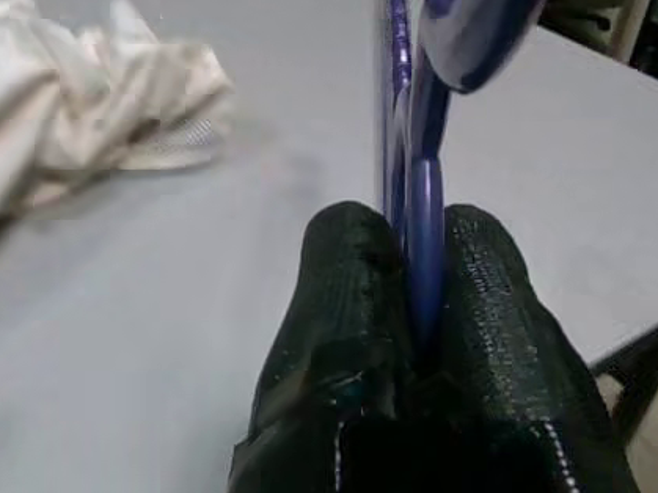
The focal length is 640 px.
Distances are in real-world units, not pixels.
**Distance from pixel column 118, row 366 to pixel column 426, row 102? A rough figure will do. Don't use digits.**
Twenty-two centimetres.

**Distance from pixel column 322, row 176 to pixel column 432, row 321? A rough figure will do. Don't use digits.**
Thirty-one centimetres.

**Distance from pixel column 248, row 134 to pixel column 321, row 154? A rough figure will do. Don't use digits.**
Five centimetres.

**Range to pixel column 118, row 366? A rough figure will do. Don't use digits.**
Twenty-six centimetres.

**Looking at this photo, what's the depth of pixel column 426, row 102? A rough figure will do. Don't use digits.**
Seven centimetres.

